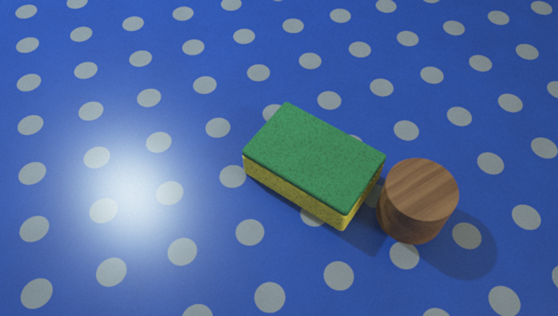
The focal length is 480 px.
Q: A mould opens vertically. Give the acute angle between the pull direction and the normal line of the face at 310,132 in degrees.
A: 0°
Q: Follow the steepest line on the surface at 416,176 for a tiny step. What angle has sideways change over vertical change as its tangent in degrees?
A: 90°
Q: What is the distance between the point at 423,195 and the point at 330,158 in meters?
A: 0.069 metres
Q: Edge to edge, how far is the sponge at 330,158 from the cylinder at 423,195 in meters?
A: 0.008 metres
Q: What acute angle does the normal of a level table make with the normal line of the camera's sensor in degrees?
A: 33°
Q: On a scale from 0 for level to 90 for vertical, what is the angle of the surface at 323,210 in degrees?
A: 90°
